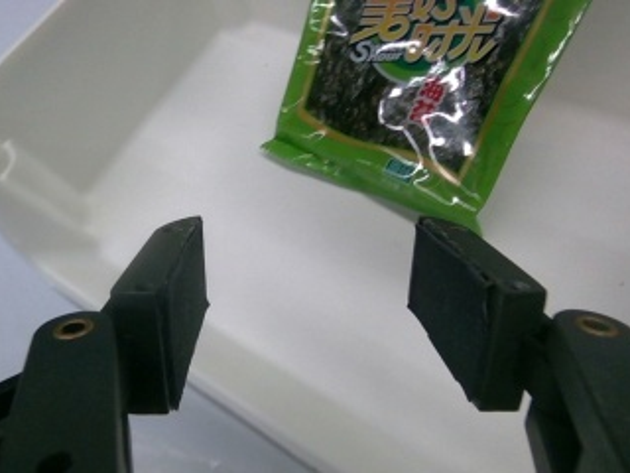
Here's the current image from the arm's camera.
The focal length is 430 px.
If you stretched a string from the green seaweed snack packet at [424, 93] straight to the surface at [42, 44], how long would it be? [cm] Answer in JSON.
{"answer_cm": 17.1}
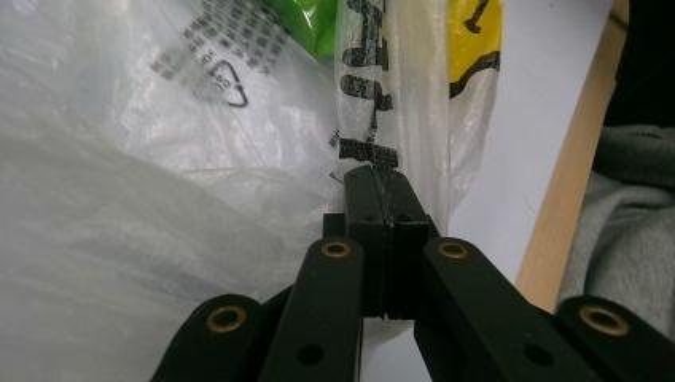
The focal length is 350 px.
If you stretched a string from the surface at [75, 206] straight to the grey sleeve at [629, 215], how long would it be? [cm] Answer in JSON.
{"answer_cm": 29.5}
